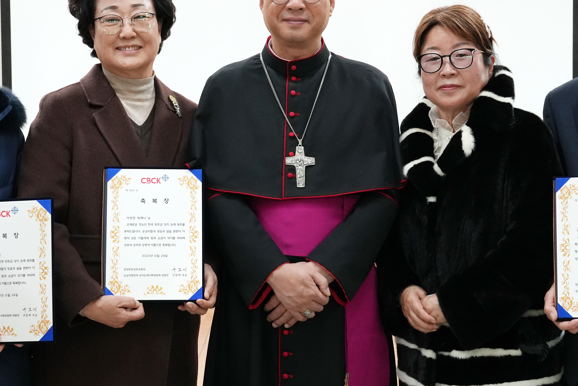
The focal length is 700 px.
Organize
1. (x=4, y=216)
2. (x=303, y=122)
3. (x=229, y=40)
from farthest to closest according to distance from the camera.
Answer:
(x=229, y=40) → (x=303, y=122) → (x=4, y=216)

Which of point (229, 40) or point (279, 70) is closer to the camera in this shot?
point (279, 70)

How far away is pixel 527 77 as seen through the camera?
5.14m

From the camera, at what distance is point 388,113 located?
1.92m

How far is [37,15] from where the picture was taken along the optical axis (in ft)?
16.7

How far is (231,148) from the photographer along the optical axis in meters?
1.87

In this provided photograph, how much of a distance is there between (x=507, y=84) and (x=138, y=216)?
0.94 m

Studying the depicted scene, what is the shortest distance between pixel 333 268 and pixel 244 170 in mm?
347

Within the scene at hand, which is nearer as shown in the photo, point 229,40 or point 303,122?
point 303,122

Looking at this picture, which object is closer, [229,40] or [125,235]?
[125,235]

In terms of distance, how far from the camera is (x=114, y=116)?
1.81 meters

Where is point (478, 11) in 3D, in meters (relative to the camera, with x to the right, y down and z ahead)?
(1.42, -1.36, 5.14)

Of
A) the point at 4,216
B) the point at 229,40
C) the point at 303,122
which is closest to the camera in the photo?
the point at 4,216

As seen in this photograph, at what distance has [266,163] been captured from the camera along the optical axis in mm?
1855

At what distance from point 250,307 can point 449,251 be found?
520 mm

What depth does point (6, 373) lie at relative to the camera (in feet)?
5.65

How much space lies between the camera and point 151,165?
183 centimetres

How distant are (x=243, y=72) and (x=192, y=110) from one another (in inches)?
7.0

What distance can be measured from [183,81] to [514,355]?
3.93m

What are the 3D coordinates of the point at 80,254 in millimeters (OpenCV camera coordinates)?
(-525, 154, 1787)

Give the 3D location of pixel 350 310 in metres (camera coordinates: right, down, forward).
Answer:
(0.16, 0.31, 1.86)

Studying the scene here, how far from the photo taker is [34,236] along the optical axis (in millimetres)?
1628

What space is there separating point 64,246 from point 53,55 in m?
3.80
